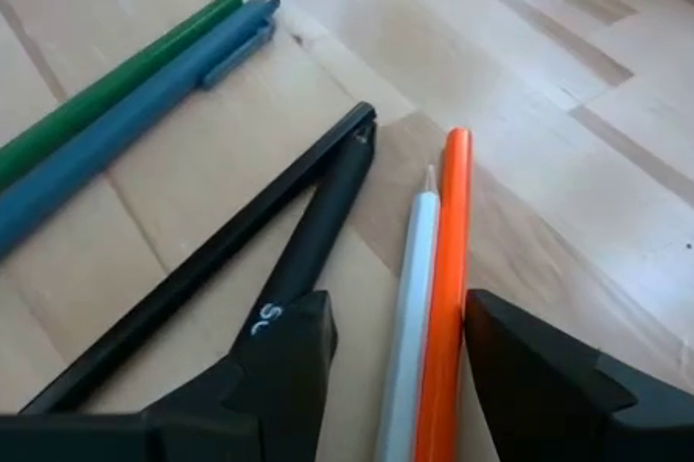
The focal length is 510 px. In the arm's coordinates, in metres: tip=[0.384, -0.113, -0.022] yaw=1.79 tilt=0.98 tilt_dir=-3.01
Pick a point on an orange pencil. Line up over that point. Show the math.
Orange pencil: at (438, 315)
Going straight down, the gripper lands at: (392, 314)
Offset right in the picture ≈ 0.004 m
Offset up in the picture ≈ -0.008 m
Picture right, in the arm's axes = (cos(yaw), sin(yaw)) = (cos(1.79), sin(1.79)) = (-0.217, 0.976)
Picture up, in the arm's axes = (-sin(yaw), cos(yaw)) = (-0.976, -0.217)
Move = offset right * picture right + offset up * picture up = 0.004 * (-0.217, 0.976) + (-0.008) * (-0.976, -0.217) = (0.007, 0.006) m
Target = tip + move = (0.384, -0.113) + (0.007, 0.006) = (0.391, -0.107) m
Distance to move = sqrt(0.007^2 + 0.006^2) = 0.009 m
Lined up before the move (within 0.02 m)? 0.009 < 0.02, so yes
